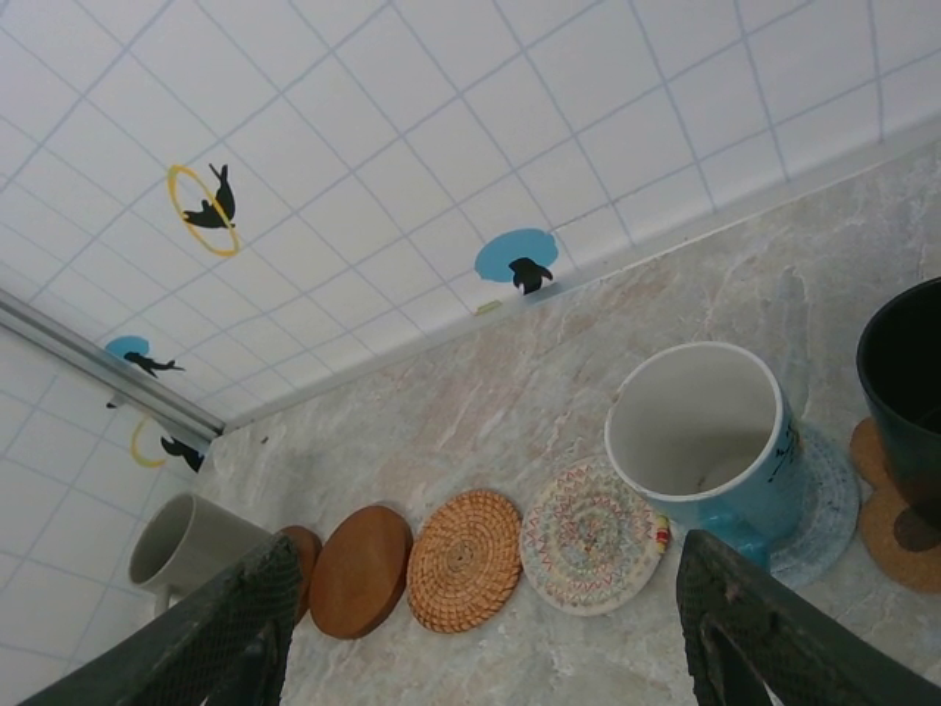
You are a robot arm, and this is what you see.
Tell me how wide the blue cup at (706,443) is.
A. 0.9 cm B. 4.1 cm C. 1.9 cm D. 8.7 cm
D
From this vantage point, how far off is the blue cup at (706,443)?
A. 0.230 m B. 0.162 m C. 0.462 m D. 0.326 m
D
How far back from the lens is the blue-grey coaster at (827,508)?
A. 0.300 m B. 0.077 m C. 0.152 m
A
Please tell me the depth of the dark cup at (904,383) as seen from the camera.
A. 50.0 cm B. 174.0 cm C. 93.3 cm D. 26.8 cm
D
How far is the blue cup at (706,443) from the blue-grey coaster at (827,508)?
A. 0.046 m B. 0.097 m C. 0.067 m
C
